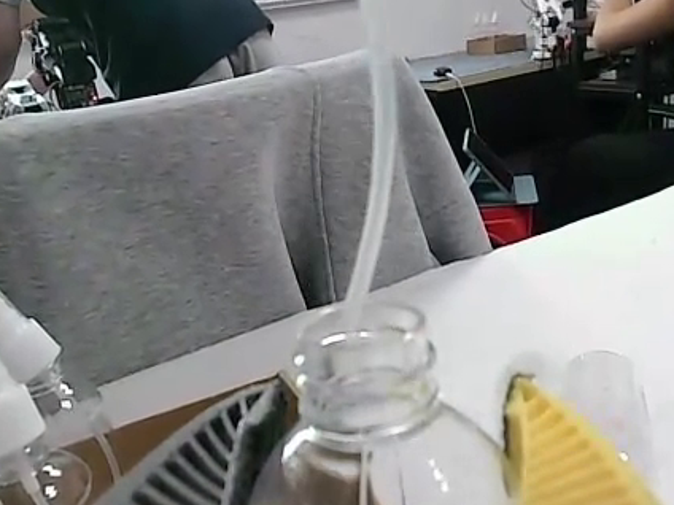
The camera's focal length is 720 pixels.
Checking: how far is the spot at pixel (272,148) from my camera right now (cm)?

~52.8 centimetres

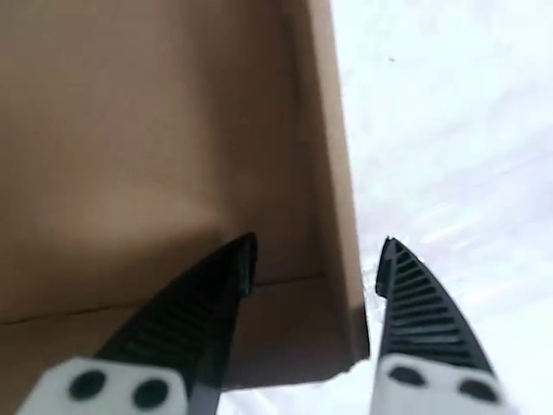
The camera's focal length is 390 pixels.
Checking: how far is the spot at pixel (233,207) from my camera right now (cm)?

~15.8 centimetres

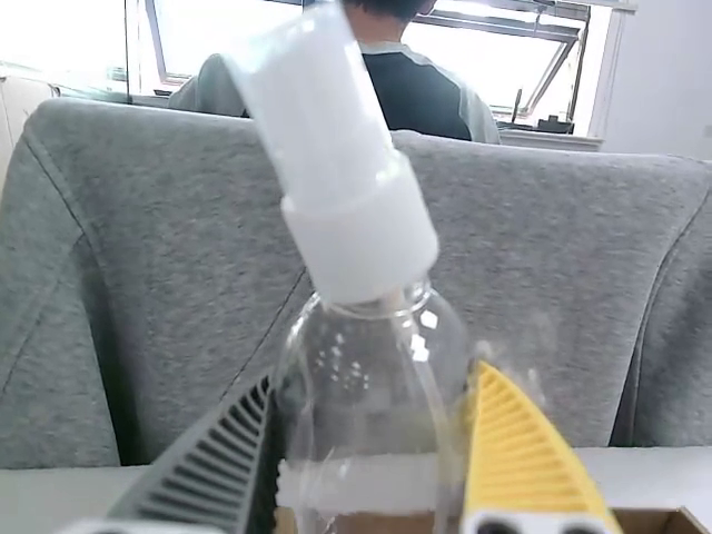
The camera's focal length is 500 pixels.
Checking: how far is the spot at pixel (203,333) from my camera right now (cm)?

~30.4 centimetres

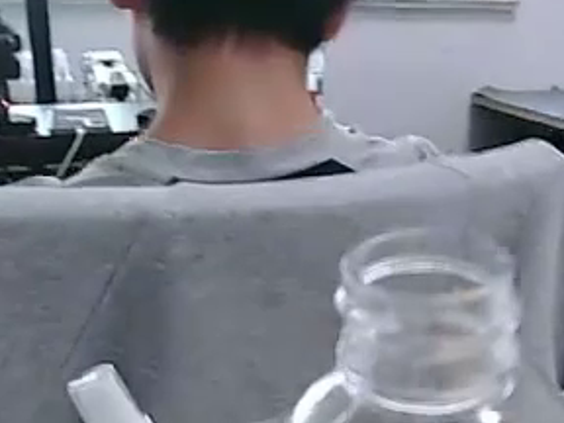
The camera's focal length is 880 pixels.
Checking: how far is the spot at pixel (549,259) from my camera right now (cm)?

~62.4 centimetres

